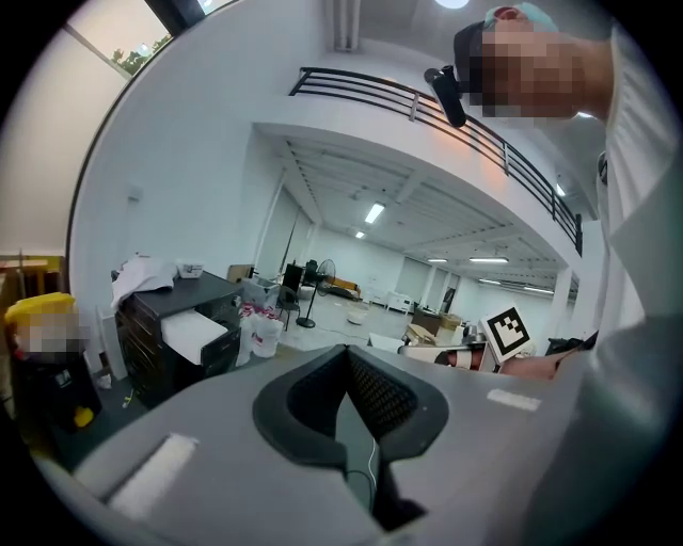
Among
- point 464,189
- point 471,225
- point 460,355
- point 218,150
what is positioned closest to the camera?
point 460,355

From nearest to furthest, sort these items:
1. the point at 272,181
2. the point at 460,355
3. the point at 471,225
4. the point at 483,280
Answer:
the point at 460,355, the point at 272,181, the point at 471,225, the point at 483,280

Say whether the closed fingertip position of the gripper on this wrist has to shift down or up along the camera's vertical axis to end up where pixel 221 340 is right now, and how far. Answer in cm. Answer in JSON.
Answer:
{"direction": "down", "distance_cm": 19.5}

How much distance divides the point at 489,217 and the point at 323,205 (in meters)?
3.88

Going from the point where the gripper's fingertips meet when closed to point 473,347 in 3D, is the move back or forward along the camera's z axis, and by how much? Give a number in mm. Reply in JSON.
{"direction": "forward", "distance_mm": 74}

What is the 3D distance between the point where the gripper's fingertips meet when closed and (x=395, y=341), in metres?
1.86

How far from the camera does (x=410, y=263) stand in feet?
18.34

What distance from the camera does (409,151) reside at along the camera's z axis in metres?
1.30

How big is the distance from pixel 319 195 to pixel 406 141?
2813 millimetres

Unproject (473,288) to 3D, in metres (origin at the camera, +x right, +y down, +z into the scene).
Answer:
(5.027, 0.778, 5.279)

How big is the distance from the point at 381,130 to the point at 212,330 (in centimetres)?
196.5

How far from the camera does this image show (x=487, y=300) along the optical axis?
517.8 cm

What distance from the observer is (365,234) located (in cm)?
523.5

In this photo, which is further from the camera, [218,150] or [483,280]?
[483,280]

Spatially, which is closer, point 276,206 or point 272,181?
point 272,181

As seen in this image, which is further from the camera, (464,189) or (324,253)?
(324,253)

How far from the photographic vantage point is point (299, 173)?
9.115ft

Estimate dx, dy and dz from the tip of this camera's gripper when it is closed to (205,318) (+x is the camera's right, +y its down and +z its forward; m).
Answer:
(-0.581, 0.154, 0.426)

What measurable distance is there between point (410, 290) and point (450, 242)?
2499mm

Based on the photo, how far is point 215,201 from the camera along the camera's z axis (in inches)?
51.00

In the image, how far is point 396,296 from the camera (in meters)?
5.69

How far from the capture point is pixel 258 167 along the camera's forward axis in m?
1.77

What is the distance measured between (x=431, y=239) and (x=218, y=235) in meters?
4.90

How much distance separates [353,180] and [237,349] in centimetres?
287.3

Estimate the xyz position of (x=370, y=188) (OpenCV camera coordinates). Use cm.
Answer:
(48.9, -144.8, 271.5)

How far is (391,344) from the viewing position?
1.59 metres

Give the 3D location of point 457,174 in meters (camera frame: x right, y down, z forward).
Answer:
(1.156, -0.961, 1.311)
